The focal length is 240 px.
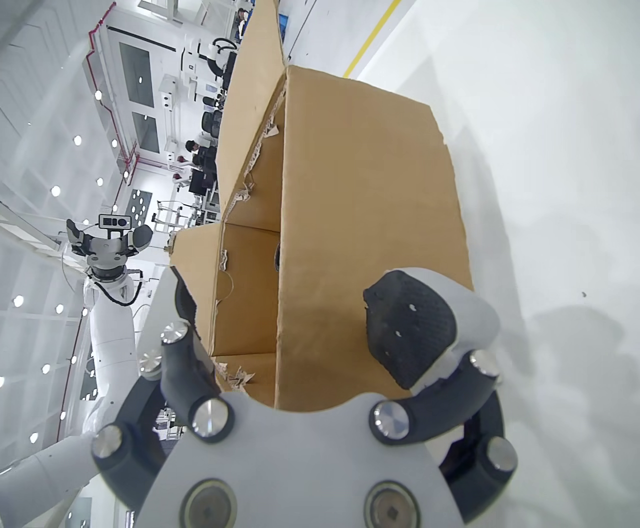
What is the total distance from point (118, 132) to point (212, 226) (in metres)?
7.72

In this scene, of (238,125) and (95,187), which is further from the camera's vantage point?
(95,187)

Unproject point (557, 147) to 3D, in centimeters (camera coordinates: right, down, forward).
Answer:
(16.4, -7.0, 14.2)

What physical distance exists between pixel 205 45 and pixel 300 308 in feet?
13.55

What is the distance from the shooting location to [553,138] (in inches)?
5.69

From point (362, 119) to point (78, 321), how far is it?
8249mm

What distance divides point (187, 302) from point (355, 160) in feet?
0.40

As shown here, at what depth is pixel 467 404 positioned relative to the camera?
0.209 feet

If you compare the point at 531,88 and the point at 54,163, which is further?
the point at 54,163

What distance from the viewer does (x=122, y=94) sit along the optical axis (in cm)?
548.4

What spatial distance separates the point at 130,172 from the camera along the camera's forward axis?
20.076 ft

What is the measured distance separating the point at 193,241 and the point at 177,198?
20.747ft

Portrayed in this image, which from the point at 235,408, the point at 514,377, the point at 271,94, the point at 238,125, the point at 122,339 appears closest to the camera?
the point at 235,408

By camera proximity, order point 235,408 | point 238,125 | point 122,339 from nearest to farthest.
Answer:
point 235,408 < point 238,125 < point 122,339

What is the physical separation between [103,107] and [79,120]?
83.2 cm

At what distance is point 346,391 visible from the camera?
11.6 cm

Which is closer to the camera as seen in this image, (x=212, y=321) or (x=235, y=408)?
(x=235, y=408)

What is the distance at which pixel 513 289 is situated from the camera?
158 millimetres

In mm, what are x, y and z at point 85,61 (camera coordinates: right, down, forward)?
(-4563, -3902, 4379)

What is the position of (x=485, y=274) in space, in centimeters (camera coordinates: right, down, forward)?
(13.5, 1.7, 17.7)

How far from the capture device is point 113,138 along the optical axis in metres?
5.82

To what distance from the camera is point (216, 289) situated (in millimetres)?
390

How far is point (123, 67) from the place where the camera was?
5.15m
